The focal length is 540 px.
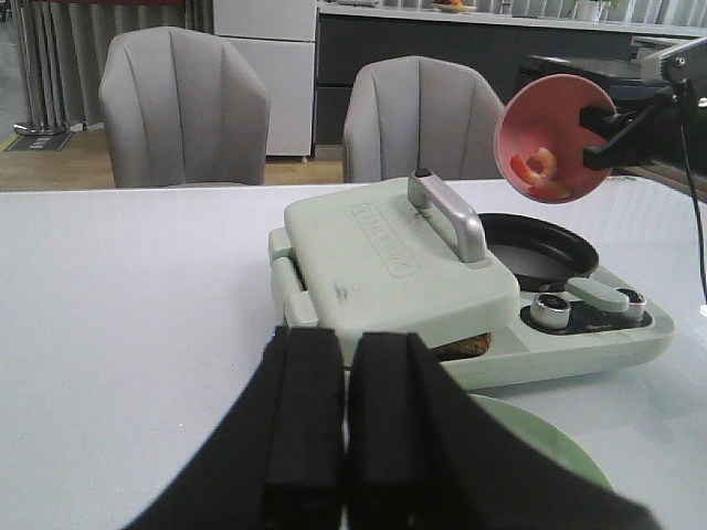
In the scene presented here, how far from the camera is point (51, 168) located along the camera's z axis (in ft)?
10.116

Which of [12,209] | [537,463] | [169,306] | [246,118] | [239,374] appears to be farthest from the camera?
[246,118]

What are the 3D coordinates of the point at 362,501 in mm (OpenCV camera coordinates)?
(1, 37, 77)

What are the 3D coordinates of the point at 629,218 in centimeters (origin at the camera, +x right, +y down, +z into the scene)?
(46.5, -3.8, 92.4)

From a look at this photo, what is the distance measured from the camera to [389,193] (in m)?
0.594

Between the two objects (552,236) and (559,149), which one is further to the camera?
(552,236)

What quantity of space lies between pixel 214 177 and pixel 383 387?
174.9 cm

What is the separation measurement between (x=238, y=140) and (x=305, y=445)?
170.6 centimetres

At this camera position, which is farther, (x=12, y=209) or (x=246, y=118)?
(x=246, y=118)

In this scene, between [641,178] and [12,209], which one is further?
[641,178]

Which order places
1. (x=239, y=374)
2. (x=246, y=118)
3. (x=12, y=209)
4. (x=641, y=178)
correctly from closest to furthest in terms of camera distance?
(x=239, y=374)
(x=12, y=209)
(x=641, y=178)
(x=246, y=118)

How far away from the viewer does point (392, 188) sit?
1.979 ft

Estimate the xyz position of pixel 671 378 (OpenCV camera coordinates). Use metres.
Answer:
(0.312, 0.136, 0.538)

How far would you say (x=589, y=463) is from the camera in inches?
15.89

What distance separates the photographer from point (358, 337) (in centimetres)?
40.8

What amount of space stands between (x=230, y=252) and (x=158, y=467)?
34.3 centimetres

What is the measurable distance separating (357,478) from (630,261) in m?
0.796

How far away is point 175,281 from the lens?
2.075 feet

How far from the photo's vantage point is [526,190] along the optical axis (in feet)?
1.888

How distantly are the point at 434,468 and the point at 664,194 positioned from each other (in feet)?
3.762

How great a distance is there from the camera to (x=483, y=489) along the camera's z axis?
0.203ft

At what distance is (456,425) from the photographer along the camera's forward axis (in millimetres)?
76

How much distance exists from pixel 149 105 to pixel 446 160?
2.893 ft
